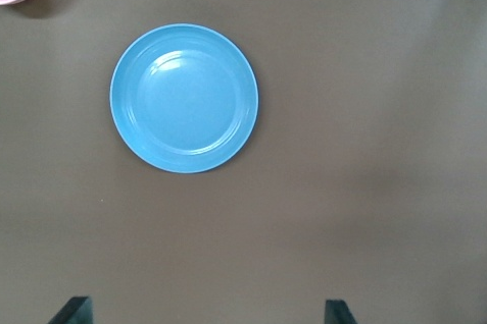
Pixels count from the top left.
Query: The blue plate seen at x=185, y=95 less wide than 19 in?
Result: yes
